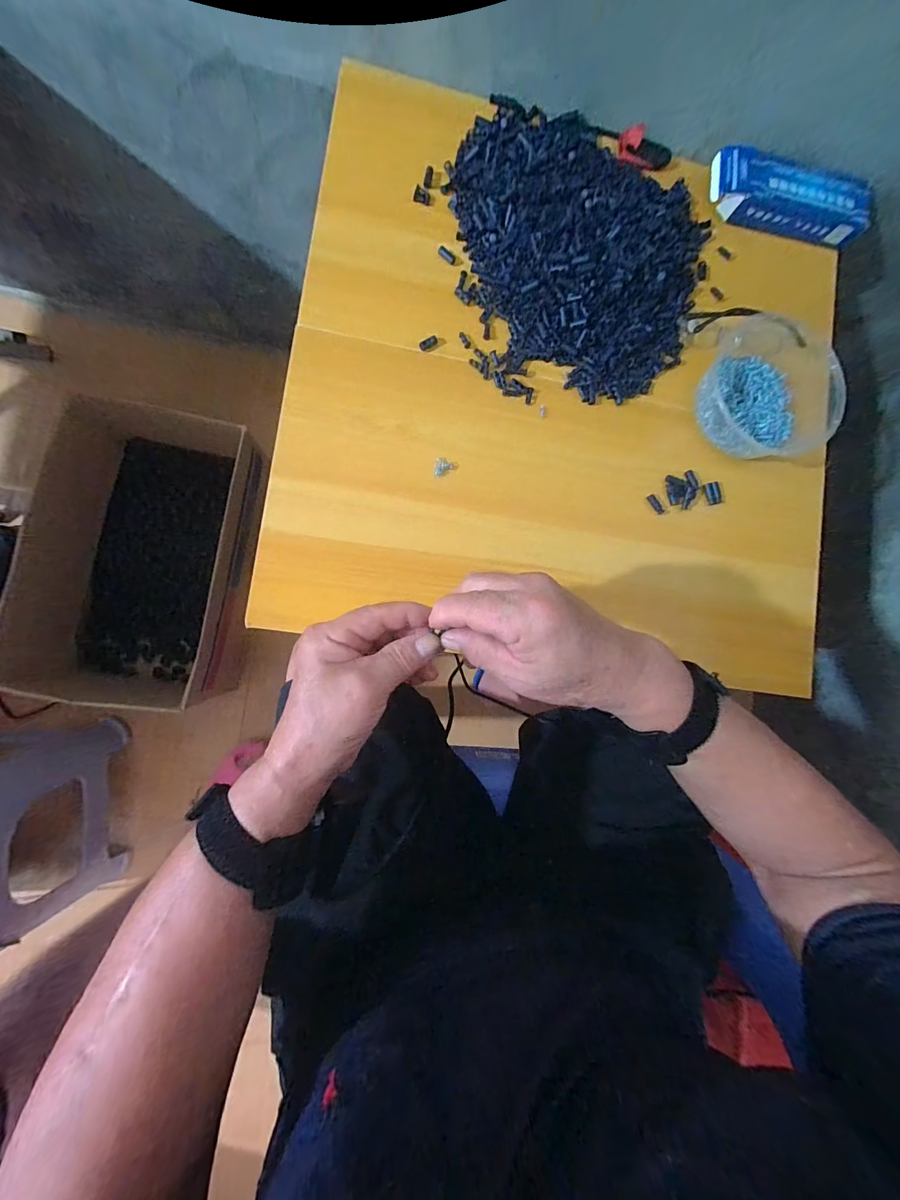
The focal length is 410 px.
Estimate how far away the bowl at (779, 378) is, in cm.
43.3
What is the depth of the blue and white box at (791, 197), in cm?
45.0
